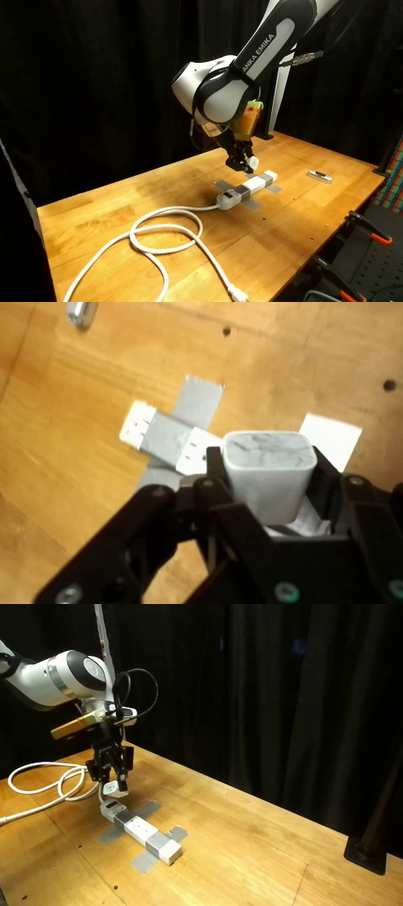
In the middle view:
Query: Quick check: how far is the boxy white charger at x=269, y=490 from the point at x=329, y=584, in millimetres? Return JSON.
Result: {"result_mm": 71}
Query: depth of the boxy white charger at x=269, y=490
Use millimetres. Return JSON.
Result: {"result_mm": 145}
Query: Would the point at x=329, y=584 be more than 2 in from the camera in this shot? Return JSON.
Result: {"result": true}
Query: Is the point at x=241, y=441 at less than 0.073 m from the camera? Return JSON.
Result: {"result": false}
